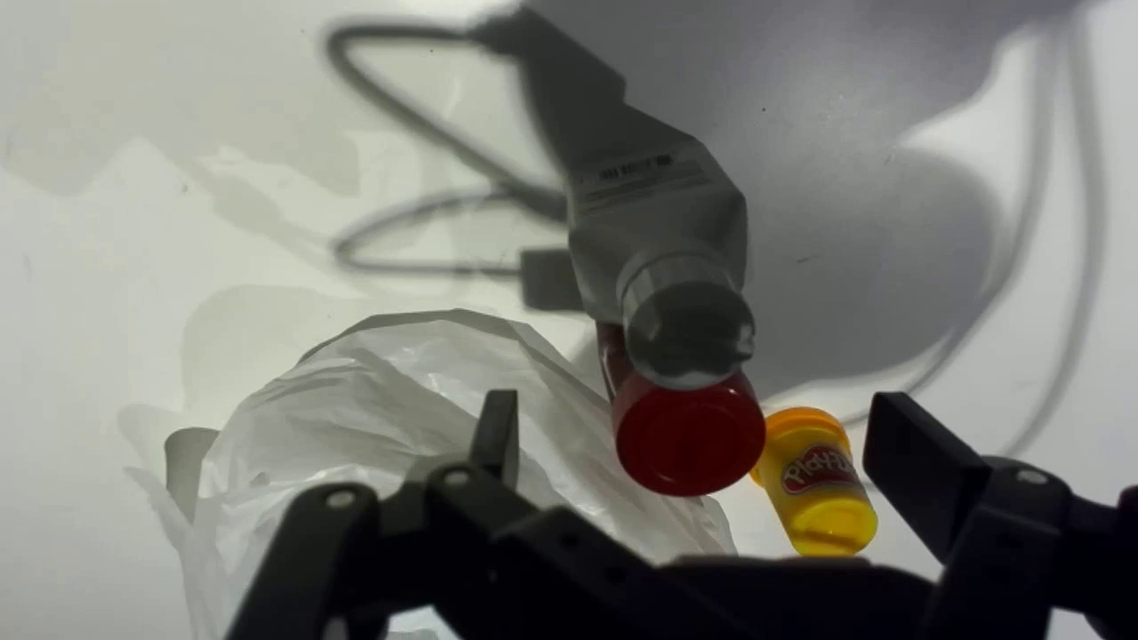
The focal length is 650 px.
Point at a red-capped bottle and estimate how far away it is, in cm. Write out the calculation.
Pixel: (689, 434)
Edges: (612, 415), (752, 391)
Size in the image = √((752 - 612)² + (415 - 391)²) = 142 px
Actual size ≈ 4.1 cm
Distance = focal length × actual size / size in the image = 650 × 4.1 / 142 = 18.8 cm
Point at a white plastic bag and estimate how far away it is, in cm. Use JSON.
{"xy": [373, 407], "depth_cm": 26.8}
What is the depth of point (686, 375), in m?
0.174
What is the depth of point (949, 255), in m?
0.279
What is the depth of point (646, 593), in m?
0.081
